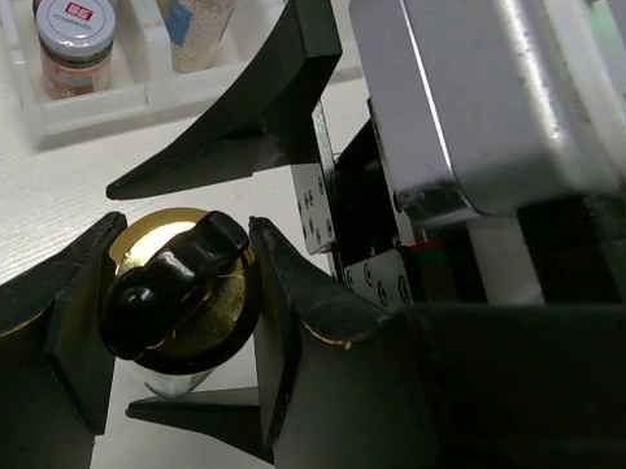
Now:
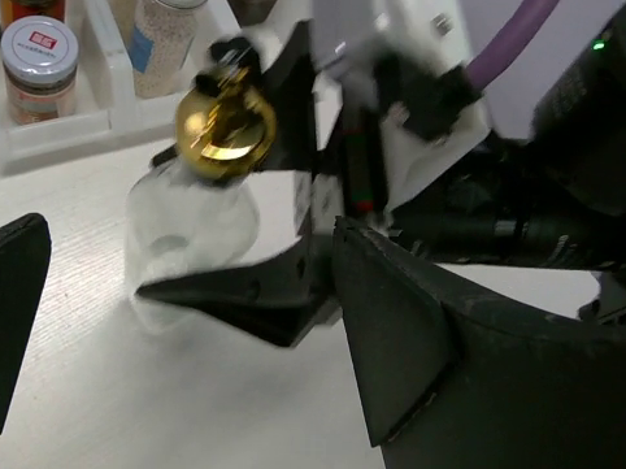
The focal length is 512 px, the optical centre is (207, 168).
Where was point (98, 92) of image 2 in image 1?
[134, 66]
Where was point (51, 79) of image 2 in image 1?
[87, 52]
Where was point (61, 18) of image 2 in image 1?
out of view
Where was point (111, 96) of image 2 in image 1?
[147, 70]
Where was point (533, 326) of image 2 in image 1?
on the gripper
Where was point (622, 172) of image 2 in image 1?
moved
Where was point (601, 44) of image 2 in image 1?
moved
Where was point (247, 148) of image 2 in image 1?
moved
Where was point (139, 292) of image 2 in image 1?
moved
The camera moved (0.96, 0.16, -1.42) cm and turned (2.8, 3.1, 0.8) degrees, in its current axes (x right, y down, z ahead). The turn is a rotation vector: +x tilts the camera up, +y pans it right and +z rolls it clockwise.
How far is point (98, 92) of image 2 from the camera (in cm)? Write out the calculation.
Match in image 1: (134, 66)
Lens distortion: small
Without the rotation = (134, 66) rotated by (-2.8, -3.1, -0.8) degrees = (105, 92)
Parallax in x = 105 − 98 = 7 px, too small to triangulate
Depth by eye ≈ 49.7 cm
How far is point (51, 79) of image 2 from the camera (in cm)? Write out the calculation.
Match in image 1: (87, 52)
Lens distortion: small
Without the rotation = (87, 52) rotated by (-2.8, -3.1, -0.8) degrees = (57, 78)
Parallax in x = 57 − 51 = 6 px, too small to triangulate
Depth by eye ≈ 41.8 cm
